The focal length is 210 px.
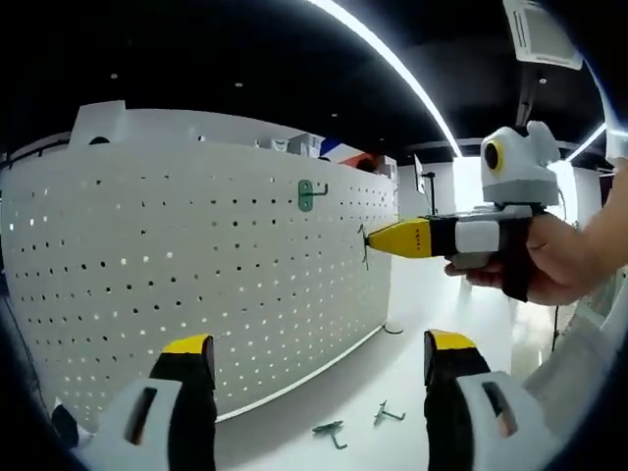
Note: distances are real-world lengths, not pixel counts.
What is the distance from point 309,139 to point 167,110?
2.108 m

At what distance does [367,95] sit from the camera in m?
2.499

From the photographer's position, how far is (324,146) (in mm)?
3811

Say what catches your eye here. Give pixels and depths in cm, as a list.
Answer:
- bench (392, 362): 34.6 cm
- mounted green hook (310, 193): 28.6 cm

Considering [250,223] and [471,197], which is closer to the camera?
[250,223]

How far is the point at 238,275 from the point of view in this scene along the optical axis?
0.736 feet

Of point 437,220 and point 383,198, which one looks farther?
point 383,198

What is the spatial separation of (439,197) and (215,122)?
16.582 ft

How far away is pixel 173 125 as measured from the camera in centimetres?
186.5

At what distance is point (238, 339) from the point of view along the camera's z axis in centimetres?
22.6

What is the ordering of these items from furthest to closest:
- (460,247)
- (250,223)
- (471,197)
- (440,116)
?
1. (471,197)
2. (440,116)
3. (250,223)
4. (460,247)

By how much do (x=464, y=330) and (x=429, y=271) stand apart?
22.86 inches

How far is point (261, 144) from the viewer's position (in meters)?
2.749

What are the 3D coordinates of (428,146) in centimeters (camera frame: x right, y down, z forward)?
(260.2, -217.1, 401.2)

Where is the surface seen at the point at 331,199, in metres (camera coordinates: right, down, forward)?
(0.022, -0.062, 0.319)

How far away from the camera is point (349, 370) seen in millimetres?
338

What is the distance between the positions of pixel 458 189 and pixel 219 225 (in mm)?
5413

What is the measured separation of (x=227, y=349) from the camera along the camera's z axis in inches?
8.44
